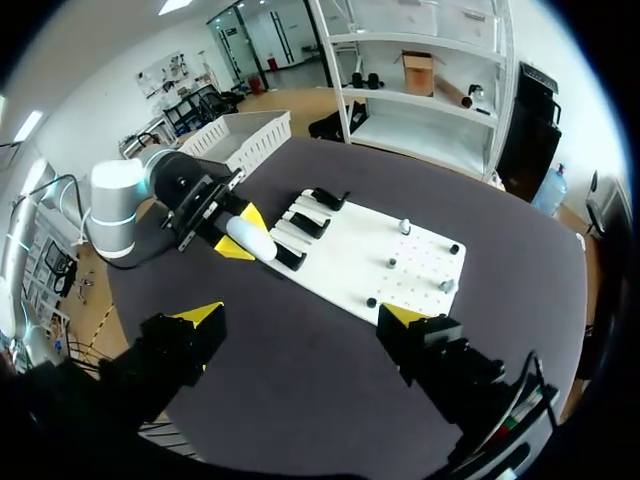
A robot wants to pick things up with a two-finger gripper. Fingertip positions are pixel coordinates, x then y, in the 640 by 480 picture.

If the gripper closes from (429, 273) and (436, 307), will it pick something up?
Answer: No

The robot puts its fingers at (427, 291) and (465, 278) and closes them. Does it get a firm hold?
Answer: Yes

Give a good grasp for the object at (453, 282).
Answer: [[443, 275], [452, 297]]

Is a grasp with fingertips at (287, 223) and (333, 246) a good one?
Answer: Yes

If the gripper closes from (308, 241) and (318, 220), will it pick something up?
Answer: Yes

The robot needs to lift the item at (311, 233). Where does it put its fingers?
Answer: [[304, 240], [319, 220]]

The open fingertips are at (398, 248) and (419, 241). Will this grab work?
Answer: No

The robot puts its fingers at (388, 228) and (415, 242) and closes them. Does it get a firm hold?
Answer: Yes

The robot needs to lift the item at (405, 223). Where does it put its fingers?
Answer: [[390, 231], [414, 237]]

